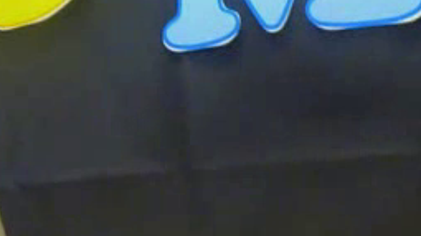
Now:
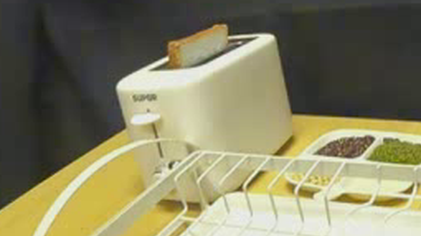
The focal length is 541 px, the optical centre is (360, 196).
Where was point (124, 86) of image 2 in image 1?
out of view
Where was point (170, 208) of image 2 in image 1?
out of view
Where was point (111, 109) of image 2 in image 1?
out of view
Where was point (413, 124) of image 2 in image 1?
out of view
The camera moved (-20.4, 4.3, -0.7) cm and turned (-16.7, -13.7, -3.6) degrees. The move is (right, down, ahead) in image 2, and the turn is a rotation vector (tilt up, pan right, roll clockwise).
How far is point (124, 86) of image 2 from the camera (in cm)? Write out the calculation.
Same point in image 1: out of view, so can't triangulate
Depth ~ 52.7 cm
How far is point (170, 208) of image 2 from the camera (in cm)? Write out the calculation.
Same point in image 1: out of view, so can't triangulate
Depth ~ 57.8 cm
